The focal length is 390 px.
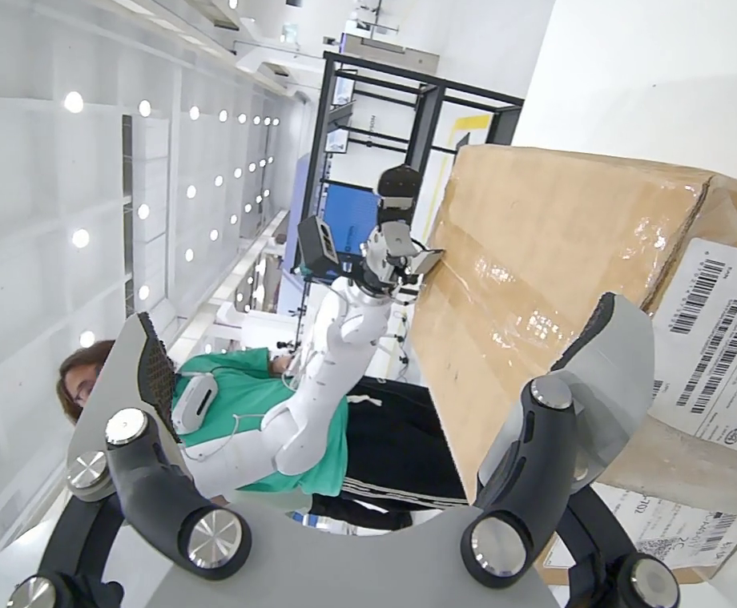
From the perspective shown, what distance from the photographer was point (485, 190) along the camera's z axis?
0.336 m

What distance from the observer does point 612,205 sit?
18.3 cm

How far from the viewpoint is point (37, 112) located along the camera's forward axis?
3.623 metres

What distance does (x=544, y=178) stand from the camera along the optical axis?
9.78 inches

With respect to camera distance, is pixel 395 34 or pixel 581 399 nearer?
pixel 581 399

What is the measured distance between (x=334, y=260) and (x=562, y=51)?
17.75 inches

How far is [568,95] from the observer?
0.493m

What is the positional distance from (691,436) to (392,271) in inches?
12.92

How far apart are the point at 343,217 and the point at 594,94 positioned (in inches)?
118.33

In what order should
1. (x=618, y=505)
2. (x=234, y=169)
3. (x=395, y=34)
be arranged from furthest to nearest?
(x=234, y=169) > (x=395, y=34) > (x=618, y=505)

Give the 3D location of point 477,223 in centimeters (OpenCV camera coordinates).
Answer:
(9.5, -7.4, 34.8)

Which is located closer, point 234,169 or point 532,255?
point 532,255

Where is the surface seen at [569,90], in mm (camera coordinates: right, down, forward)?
(269, -289, 490)

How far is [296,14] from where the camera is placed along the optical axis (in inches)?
198.05

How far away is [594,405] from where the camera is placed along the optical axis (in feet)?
0.259

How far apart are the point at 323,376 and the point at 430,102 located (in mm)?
1130

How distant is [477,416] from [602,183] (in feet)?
0.600

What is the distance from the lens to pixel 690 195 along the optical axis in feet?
0.467

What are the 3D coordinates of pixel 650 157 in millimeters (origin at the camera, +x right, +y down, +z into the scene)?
(268, -139, 345)

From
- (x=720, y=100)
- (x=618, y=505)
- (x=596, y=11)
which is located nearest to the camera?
(x=618, y=505)

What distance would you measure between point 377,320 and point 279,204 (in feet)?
20.941

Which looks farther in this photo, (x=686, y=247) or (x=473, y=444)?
(x=473, y=444)

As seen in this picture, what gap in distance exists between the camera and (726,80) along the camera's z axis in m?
0.268
